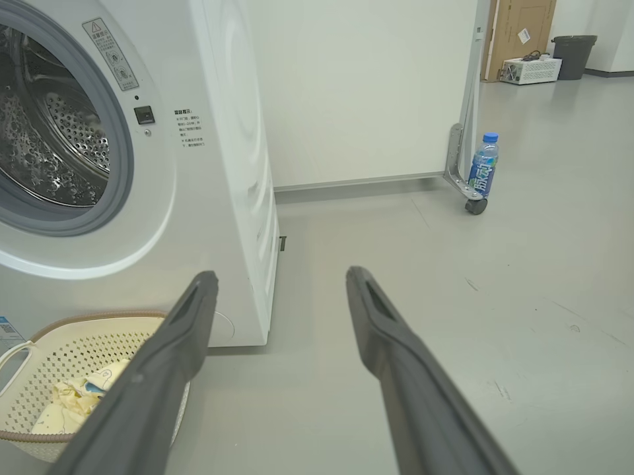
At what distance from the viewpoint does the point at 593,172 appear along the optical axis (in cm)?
122.0

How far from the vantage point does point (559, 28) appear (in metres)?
2.60

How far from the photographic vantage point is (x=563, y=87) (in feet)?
7.62

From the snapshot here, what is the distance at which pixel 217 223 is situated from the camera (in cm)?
47.2

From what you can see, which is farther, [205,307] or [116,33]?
[116,33]

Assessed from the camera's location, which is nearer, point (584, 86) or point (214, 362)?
point (214, 362)

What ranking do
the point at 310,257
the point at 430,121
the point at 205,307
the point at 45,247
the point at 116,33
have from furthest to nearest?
the point at 430,121, the point at 310,257, the point at 45,247, the point at 116,33, the point at 205,307

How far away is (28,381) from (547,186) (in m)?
1.47

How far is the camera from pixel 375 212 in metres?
1.09

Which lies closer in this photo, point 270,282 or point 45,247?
point 45,247

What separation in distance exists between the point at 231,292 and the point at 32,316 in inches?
16.07

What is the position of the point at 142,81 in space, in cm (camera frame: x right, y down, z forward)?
(-21.0, -19.0, 37.4)

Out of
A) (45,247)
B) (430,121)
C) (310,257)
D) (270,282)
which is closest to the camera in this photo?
(45,247)

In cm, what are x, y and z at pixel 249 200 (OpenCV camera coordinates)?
(-11.6, -6.3, 55.4)

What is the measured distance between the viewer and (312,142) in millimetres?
1050

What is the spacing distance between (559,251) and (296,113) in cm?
79.3

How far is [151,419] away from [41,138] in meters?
0.79

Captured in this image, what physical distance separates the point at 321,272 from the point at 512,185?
2.531 ft

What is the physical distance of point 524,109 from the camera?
6.352 feet

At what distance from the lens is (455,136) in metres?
1.08

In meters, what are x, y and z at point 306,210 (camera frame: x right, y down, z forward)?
(-0.040, -0.093, 1.135)

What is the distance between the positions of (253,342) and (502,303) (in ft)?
1.74

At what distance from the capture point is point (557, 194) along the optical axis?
3.633 ft
